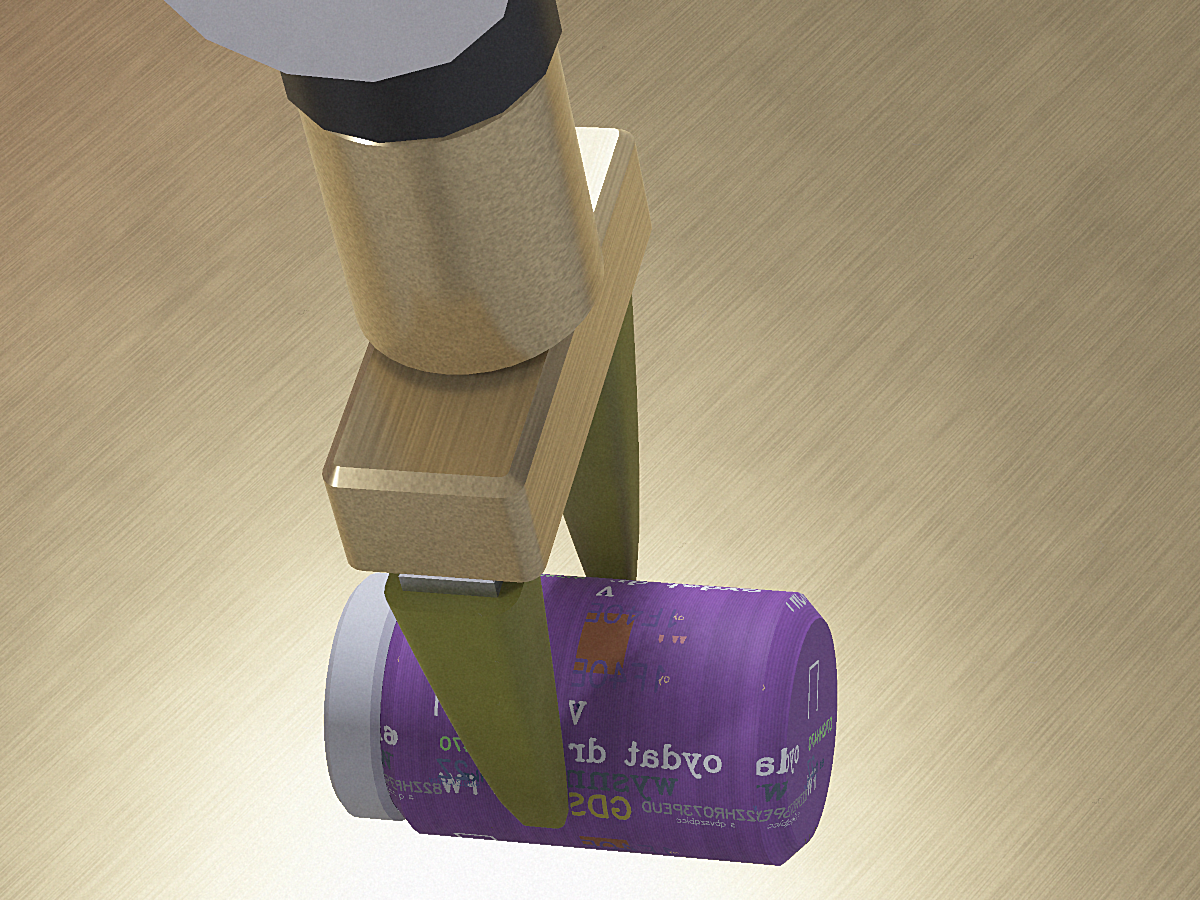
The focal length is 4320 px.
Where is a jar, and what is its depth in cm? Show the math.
Location: (641, 722)
Edges: (568, 846), (592, 577)
Span in the image = √((592 − 568)² + (846 − 577)²) = 270 px
Real span ≈ 6.8 cm
Depth = focal length × real span ÷ span in the image = 4320 × 6.8 ÷ 270 = 108.8 cm
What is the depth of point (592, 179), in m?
1.015
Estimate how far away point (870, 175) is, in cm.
141.8
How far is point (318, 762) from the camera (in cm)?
126.5
